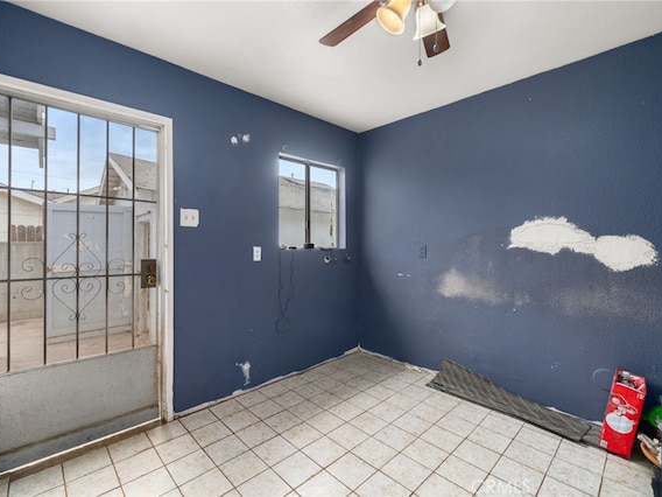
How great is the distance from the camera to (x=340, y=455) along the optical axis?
75.2 inches

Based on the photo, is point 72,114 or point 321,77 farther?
point 321,77

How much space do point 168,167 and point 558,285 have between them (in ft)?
9.95

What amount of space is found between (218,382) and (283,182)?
1.92 meters

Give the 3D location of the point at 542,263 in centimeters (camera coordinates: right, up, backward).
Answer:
(164, -11, -250)

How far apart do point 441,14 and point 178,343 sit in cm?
261

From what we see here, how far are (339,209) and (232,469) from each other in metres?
2.66

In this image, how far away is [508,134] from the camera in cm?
266

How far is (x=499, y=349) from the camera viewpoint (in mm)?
2713

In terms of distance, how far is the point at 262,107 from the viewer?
277cm

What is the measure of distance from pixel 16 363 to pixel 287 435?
1.68 meters

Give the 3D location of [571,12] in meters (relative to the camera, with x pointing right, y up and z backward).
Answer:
(1.36, 1.34, -1.83)

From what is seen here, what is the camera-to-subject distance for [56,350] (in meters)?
1.83

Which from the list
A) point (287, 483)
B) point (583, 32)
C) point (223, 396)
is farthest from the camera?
point (223, 396)

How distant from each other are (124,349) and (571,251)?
130 inches

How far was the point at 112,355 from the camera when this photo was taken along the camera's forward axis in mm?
2015

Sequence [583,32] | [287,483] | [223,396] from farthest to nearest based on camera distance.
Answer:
[223,396]
[583,32]
[287,483]

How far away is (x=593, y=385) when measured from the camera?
2.28 metres

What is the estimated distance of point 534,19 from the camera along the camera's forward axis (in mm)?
1865

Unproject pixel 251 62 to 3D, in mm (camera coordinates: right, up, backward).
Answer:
(-585, 1348, -2226)

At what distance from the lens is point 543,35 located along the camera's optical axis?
79.8 inches

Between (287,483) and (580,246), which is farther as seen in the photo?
(580,246)

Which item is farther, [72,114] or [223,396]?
[223,396]
